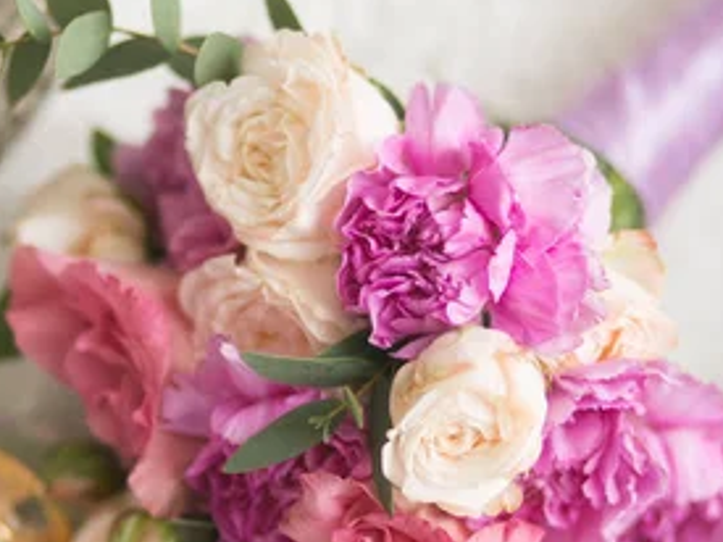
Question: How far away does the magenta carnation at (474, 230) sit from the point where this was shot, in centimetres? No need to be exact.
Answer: 48 centimetres

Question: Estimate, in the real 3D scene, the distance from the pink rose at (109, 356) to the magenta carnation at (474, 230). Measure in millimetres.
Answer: 101 millimetres

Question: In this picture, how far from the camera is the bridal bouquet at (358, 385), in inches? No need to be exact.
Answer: 20 inches

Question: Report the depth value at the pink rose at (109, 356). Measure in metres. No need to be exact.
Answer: 0.53 metres

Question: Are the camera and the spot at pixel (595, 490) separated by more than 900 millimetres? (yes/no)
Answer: no

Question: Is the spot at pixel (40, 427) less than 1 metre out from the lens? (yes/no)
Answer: yes

